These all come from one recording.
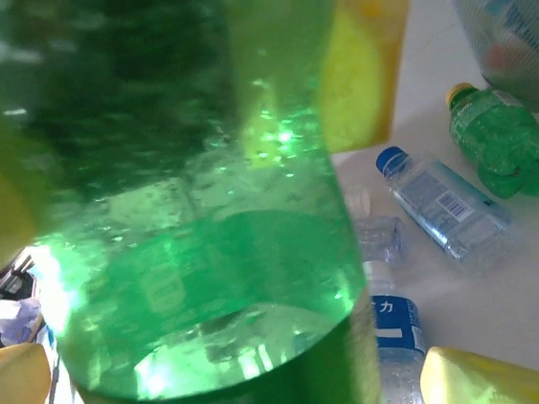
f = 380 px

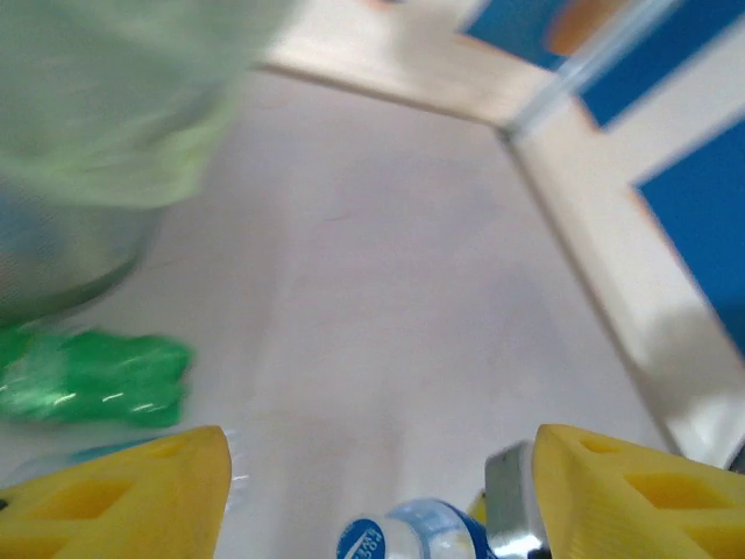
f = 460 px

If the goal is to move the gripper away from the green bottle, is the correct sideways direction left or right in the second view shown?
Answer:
right
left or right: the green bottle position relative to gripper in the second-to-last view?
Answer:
right
